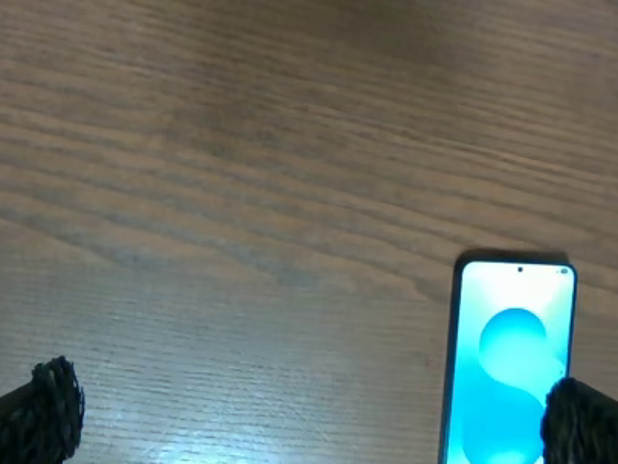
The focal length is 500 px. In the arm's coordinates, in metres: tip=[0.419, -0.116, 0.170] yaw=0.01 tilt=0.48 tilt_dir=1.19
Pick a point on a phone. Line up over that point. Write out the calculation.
Phone: pixel (507, 386)
Spot straight below the gripper: (245, 290)
Error right in the image ~ 0.151 m
Error up in the image ~ -0.058 m
Image right, in the arm's axes = (cos(yaw), sin(yaw)) = (cos(0.01), sin(0.01)) = (1.000, 0.010)
Image up, in the arm's axes = (-sin(yaw), cos(yaw)) = (-0.010, 1.000)
Move = error right * image right + error up * image up = 0.151 * (1.000, 0.010) + (-0.058) * (-0.010, 1.000) = (0.152, -0.056) m
Goal = tip + move = (0.419, -0.116) + (0.152, -0.056) = (0.571, -0.172) m
Length of the move = sqrt(0.152**2 + (-0.056)**2) = 0.162 m
Already lined up (within 0.02 m)? 0.162 >= 0.02, so no
